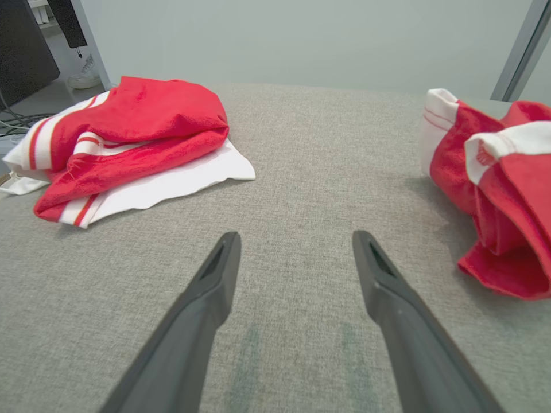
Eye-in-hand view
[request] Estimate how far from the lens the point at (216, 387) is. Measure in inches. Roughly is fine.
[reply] 5 in
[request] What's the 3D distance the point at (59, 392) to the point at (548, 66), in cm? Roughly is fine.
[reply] 89 cm
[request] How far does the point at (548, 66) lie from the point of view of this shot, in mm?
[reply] 537 mm
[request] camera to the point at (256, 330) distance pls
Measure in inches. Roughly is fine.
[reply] 5 in
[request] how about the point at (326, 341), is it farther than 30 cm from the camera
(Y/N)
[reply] N
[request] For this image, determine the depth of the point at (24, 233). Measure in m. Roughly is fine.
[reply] 0.21 m
